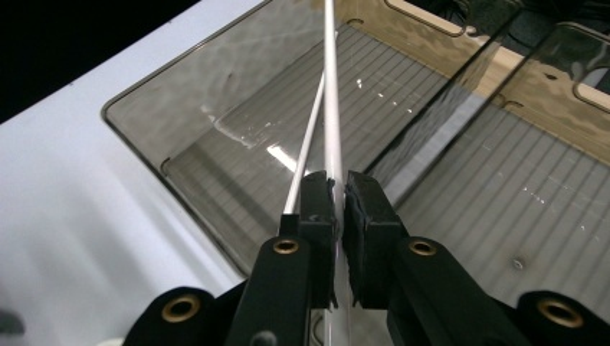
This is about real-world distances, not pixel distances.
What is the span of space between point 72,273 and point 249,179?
0.15m

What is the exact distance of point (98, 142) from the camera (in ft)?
0.94

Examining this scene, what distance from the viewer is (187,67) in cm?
22.9

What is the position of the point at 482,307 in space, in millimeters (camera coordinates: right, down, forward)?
(30, 23, 52)

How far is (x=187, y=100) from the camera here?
24.6cm

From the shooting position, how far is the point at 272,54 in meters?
0.28

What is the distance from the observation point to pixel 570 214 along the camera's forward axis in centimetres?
22.1

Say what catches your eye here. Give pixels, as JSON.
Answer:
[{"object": "white chopstick", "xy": [331, 92]}]

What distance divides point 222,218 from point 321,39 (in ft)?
0.68

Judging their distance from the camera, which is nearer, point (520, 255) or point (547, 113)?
point (520, 255)

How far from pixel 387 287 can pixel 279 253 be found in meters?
0.03

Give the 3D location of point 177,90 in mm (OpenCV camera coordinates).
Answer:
(-95, -62, 234)

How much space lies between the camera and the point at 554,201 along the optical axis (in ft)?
0.74

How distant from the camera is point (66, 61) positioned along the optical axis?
13.99 inches

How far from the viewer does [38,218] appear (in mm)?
254

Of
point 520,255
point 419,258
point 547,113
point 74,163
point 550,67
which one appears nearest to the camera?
point 419,258

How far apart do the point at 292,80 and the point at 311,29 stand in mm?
53

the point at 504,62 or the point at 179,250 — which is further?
the point at 504,62
